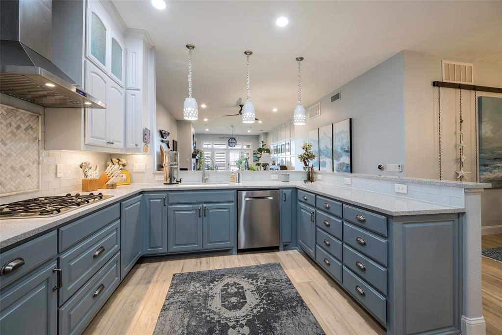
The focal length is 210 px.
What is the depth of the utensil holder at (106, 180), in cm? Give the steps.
Edge pixels: (98, 180), (116, 180)
Real size ≈ 21.2 cm
Size in pixels = 116 - 98 = 18 px
Distance from the camera = focal length · real size / size in pixels = 210 · 21.2 / 18 = 247.3 cm
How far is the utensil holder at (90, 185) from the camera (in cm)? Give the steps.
Edge pixels: (81, 185), (98, 185)
Real size ≈ 17.4 cm
Size in pixels = 98 - 81 = 17 px
Distance from the camera = focal length · real size / size in pixels = 210 · 17.4 / 17 = 214.9 cm
